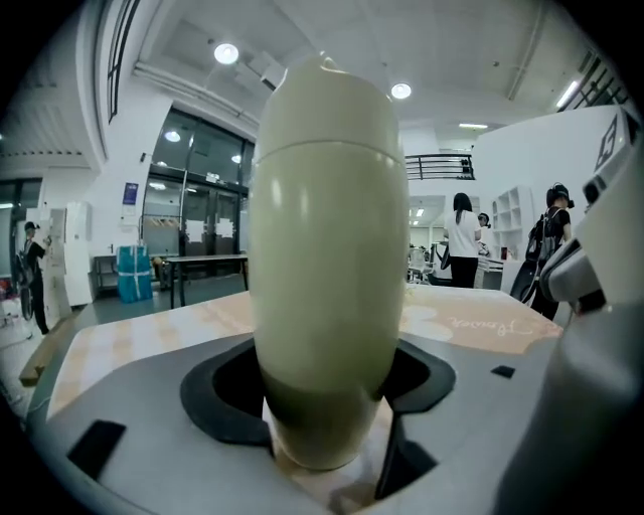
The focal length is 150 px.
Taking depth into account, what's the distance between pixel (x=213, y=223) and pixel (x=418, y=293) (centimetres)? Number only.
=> 459.9
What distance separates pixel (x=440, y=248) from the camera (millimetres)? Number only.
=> 3136
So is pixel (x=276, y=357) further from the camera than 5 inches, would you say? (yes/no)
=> no
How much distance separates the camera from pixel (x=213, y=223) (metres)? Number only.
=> 3.534
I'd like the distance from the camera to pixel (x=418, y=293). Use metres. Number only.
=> 0.384
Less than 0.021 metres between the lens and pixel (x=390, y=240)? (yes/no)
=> no
